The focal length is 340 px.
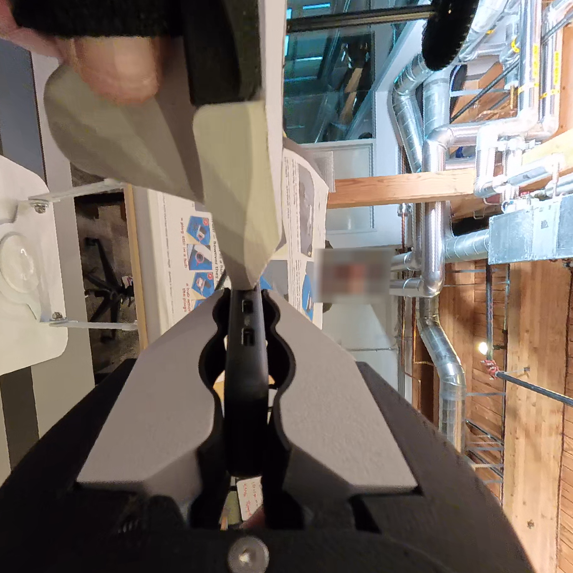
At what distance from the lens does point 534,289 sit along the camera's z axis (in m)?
2.887

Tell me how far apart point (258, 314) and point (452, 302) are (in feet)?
14.437

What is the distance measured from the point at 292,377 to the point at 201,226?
0.982ft

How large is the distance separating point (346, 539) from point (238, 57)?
3.30 inches

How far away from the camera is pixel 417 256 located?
3.273 meters

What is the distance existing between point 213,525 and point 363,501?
0.069 metres

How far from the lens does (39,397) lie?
1.153 ft

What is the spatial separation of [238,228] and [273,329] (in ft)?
0.113

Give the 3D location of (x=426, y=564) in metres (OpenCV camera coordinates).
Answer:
(0.020, 0.041, 0.047)

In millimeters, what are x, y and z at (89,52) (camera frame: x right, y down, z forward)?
(-38, -44, 66)

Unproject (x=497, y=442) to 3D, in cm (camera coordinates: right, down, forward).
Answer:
(211.9, 163.2, 355.2)

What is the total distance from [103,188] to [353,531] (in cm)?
37.8

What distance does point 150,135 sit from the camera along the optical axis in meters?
0.083

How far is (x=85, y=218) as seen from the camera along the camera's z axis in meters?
2.007

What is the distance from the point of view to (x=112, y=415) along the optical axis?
69 millimetres

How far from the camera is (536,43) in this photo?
258.5 cm

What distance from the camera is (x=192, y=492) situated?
65 millimetres

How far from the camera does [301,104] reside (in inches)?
207.37
